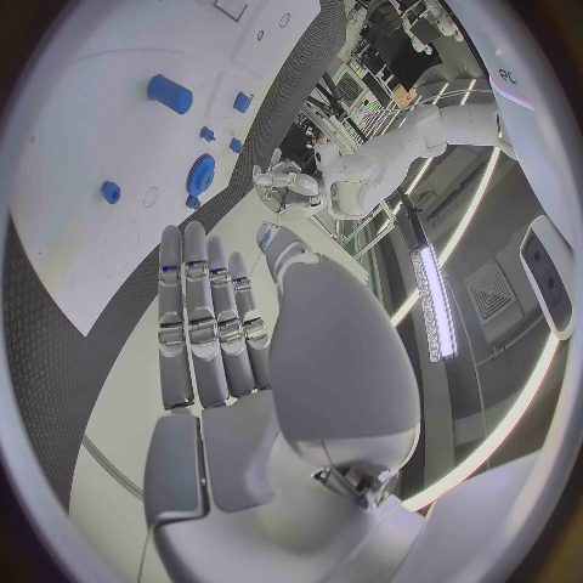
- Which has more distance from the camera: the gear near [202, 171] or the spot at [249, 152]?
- the spot at [249, 152]
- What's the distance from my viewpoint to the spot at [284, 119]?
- 44.5 centimeters
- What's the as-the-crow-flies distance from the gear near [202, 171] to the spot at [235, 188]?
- 28.4 centimeters
